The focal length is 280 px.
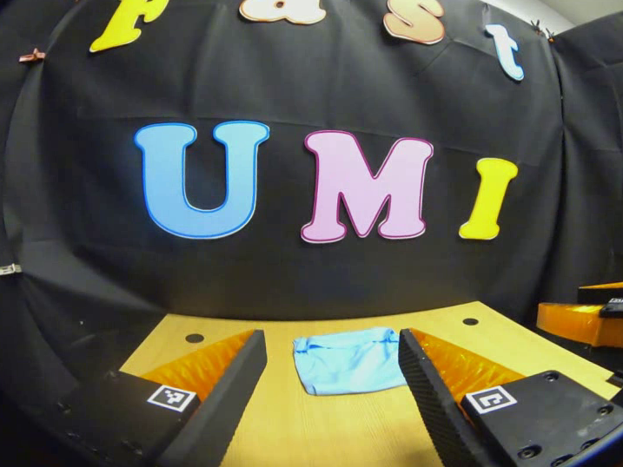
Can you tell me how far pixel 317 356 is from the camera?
2.191 ft

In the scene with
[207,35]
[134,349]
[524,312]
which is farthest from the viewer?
[524,312]

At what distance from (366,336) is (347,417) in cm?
33.0

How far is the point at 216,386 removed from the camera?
89 mm

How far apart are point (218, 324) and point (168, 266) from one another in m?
0.25

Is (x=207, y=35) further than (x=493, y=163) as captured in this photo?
No

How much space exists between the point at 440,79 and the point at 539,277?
3.023 feet

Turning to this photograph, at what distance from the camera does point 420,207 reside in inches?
28.95

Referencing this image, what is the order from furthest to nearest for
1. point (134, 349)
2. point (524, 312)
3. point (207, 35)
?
point (524, 312) → point (134, 349) → point (207, 35)

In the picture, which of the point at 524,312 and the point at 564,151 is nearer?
the point at 564,151

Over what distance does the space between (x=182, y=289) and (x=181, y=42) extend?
0.77 m

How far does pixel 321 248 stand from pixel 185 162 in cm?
41.7

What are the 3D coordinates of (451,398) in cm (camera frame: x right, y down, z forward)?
(4.5, 6.7, 7.2)

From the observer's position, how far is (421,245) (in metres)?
0.78

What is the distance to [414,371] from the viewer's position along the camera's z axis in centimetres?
10.9

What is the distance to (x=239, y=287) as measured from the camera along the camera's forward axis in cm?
75.5

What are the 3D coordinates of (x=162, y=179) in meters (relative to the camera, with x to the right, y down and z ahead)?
(-0.363, -0.137, 0.596)

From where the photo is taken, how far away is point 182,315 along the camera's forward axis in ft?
2.63

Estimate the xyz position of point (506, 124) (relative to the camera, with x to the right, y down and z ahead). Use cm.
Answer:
(63.5, -39.8, 69.5)

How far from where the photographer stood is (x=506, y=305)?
0.89m

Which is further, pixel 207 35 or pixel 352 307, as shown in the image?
pixel 352 307

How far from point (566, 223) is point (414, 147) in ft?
2.31

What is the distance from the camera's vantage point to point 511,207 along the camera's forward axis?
0.79 m
